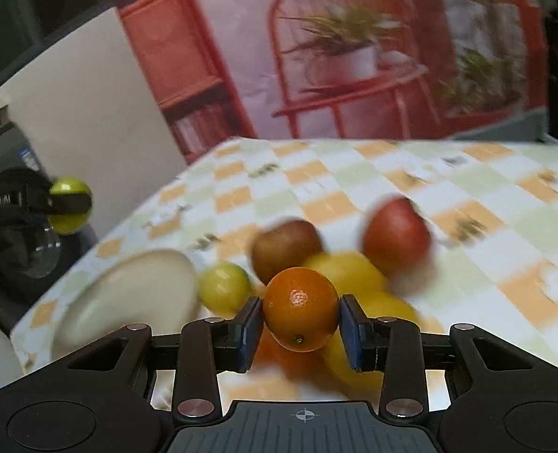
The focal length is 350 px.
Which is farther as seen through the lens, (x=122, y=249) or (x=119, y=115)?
(x=119, y=115)

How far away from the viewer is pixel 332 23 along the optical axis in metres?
0.805

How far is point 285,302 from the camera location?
0.427ft

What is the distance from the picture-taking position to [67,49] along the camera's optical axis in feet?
3.251

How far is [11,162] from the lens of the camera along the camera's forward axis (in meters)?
0.991

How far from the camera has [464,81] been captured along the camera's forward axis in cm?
91.1

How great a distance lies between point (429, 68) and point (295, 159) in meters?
0.637

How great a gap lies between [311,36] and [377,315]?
0.827m

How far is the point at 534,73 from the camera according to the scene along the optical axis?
2.917 feet

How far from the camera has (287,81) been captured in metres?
0.882

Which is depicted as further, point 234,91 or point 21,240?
point 21,240

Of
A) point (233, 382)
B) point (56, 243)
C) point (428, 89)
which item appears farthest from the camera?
point (56, 243)

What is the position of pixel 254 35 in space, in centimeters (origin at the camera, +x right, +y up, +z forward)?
(-6.8, 48.3, 80.3)

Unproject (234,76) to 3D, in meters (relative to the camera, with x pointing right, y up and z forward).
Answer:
(-0.119, 0.387, 0.856)

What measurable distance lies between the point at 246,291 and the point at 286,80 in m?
0.729

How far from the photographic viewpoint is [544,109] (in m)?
0.963

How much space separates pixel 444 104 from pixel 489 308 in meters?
0.915

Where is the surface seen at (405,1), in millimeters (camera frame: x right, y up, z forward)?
(334, 614, 778)

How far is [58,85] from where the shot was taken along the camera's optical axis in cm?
105.0

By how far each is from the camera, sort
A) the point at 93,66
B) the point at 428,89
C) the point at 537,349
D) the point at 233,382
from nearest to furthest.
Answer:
the point at 537,349 → the point at 233,382 → the point at 428,89 → the point at 93,66

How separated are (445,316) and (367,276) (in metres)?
0.068

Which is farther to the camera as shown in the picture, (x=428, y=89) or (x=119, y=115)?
(x=119, y=115)

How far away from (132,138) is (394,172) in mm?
1067
